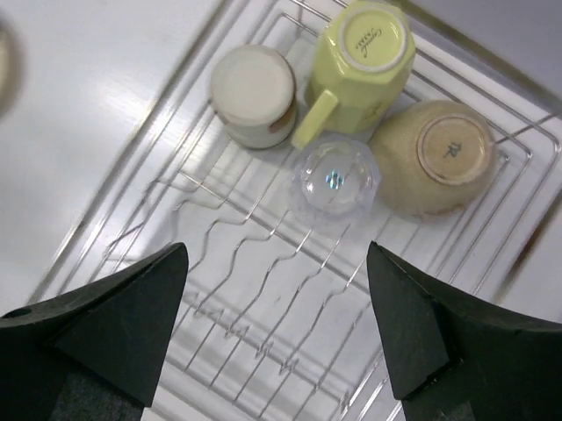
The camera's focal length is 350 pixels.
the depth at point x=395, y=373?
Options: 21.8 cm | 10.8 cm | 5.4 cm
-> 10.8 cm
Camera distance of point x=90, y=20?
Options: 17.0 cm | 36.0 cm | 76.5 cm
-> 36.0 cm
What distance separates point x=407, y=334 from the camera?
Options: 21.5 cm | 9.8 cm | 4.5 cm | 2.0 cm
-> 9.8 cm
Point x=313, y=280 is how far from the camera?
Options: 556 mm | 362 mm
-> 362 mm
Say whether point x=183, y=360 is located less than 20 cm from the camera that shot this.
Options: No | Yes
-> No
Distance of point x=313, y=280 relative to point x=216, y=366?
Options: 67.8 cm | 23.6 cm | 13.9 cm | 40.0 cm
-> 13.9 cm
